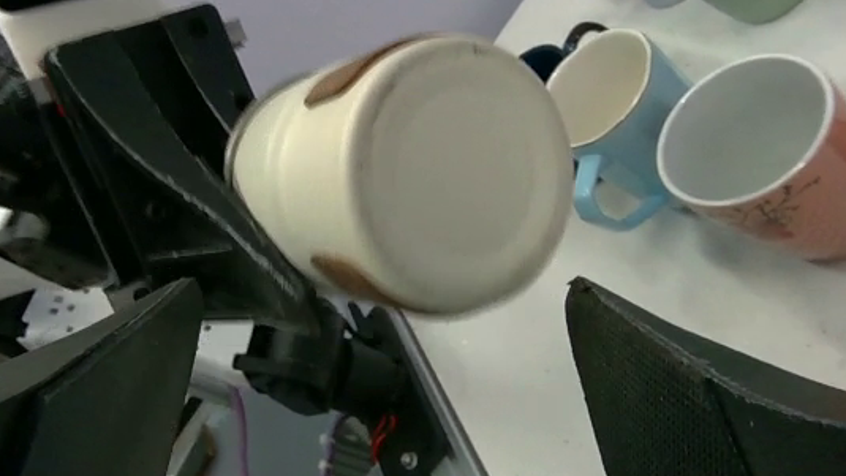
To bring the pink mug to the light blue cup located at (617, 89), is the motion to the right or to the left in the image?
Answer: Left
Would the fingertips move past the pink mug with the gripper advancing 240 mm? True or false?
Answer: True
